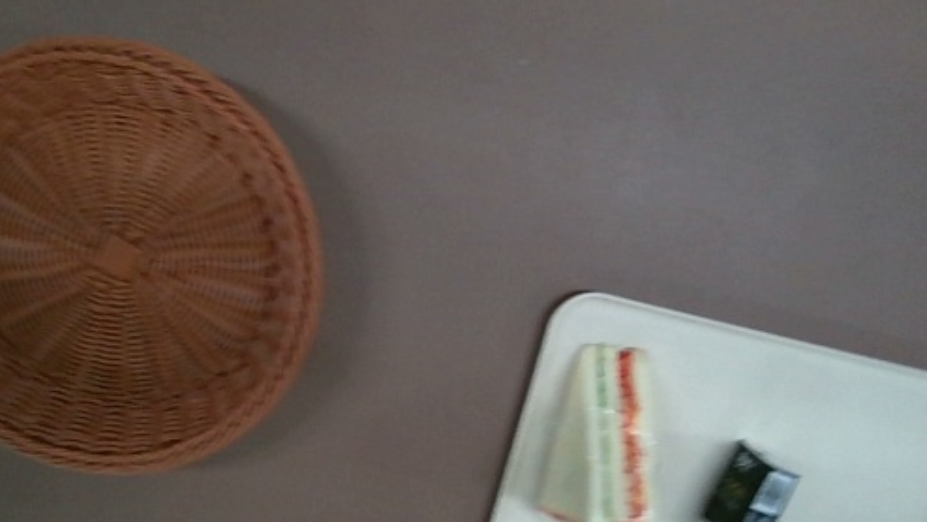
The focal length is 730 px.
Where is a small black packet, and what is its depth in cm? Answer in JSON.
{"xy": [749, 498], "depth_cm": 53.8}
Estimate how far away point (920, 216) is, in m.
0.553
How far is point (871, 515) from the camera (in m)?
0.596
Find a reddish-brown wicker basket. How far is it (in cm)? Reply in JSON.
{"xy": [98, 246], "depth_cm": 52.4}
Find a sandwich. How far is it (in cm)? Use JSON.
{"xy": [612, 440], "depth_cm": 56.8}
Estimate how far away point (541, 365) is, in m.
0.561
